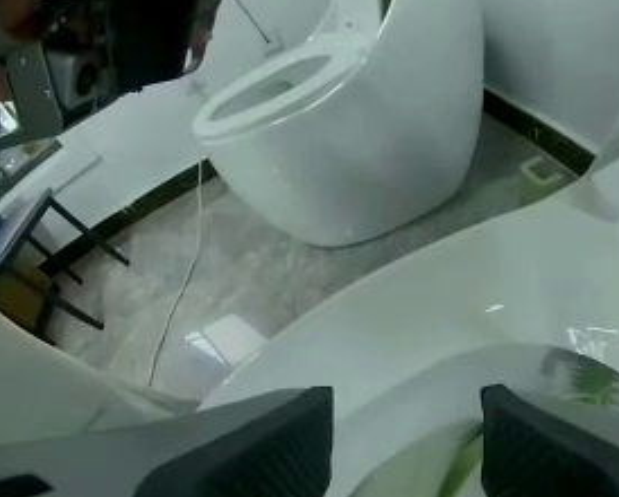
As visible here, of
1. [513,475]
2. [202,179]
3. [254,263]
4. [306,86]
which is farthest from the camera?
[202,179]

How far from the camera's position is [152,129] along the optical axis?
1.370m

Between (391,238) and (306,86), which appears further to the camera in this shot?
(391,238)

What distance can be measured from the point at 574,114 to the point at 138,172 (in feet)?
5.330

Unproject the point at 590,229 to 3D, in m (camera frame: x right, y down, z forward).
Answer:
(0.182, -0.010, 0.174)

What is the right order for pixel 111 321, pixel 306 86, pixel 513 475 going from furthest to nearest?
pixel 111 321, pixel 306 86, pixel 513 475

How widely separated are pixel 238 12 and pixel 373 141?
35.80 inches

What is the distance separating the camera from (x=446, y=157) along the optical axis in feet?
2.269

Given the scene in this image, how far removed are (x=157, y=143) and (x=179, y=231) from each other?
1.353ft

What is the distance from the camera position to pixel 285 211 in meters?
0.784

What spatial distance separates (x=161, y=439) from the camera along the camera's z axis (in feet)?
0.251

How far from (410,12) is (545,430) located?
0.607 meters

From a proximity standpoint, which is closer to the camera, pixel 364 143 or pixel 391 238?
pixel 364 143

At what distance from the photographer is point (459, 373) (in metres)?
0.223

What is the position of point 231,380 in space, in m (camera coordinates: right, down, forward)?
(-0.060, 0.097, 0.254)

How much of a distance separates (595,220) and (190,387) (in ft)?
3.218

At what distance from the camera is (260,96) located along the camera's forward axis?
79.4cm

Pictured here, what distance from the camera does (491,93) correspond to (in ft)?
2.857

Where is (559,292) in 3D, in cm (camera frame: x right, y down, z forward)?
(15.9, 3.2, 18.2)

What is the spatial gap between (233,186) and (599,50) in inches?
32.51

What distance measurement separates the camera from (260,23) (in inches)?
45.08

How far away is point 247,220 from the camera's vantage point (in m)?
1.161

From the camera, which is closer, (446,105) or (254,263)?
(446,105)
